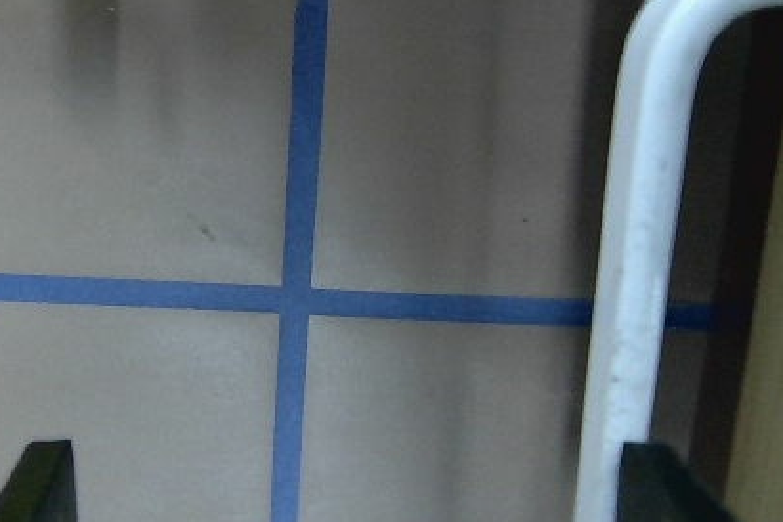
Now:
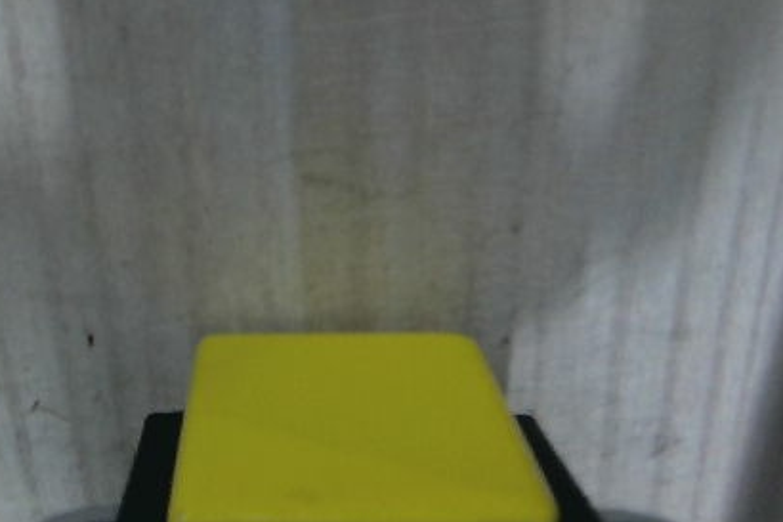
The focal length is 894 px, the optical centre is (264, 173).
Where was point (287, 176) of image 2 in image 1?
out of view
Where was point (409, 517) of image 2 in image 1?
out of view
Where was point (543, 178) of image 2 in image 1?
out of view
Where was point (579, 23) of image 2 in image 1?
out of view
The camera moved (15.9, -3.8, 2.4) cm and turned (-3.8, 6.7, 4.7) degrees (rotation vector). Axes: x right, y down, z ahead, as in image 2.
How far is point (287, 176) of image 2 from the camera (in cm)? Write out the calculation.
Match in image 1: out of view, so can't triangulate
Depth: about 14.4 cm
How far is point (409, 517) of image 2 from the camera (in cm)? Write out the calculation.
Match in image 1: out of view, so can't triangulate
Depth: about 11.0 cm
